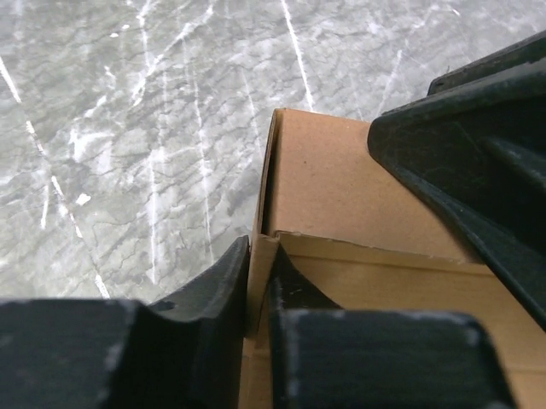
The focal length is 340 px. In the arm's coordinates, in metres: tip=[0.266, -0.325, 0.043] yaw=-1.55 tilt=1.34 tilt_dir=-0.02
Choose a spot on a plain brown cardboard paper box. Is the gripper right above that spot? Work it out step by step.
Plain brown cardboard paper box: pixel (353, 230)
Spot straight below the gripper: (258, 246)
Gap right in the image ≈ 0.016 m
Gap up in the image ≈ -0.019 m (as if seen from straight overhead; perspective puts the point's pixel above the landing spot)
Image right, in the arm's axes = (cos(yaw), sin(yaw)) = (cos(-1.55), sin(-1.55)) = (0.021, -1.000)
Image up, in the arm's axes = (-sin(yaw), cos(yaw)) = (1.000, 0.021)
Move = gap right × image right + gap up × image up = 0.016 × (0.021, -1.000) + (-0.019) × (1.000, 0.021) = (-0.019, -0.016) m
New position = tip + move = (0.266, -0.325) + (-0.019, -0.016) = (0.247, -0.341) m
Length of the move = √((-0.019)² + (-0.016)²) = 0.025 m
Lined up (within 0.02 m)? 0.025 ≥ 0.02, so no
